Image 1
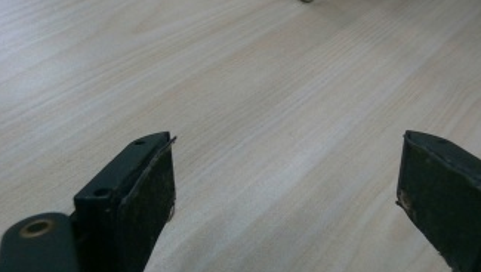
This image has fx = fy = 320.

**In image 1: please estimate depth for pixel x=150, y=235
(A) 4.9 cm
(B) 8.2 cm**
(B) 8.2 cm

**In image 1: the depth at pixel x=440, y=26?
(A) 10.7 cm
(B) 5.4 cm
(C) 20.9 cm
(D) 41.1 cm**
(C) 20.9 cm

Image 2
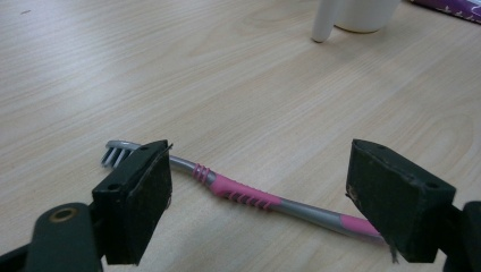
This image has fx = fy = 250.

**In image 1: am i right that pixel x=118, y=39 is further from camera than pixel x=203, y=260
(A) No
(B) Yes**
(B) Yes

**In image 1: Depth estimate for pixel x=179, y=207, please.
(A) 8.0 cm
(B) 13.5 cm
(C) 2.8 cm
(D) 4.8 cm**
(B) 13.5 cm

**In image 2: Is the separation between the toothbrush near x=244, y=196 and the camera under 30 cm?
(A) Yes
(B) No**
(A) Yes

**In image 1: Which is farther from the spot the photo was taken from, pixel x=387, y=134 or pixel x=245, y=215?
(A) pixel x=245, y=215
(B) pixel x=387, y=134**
(B) pixel x=387, y=134

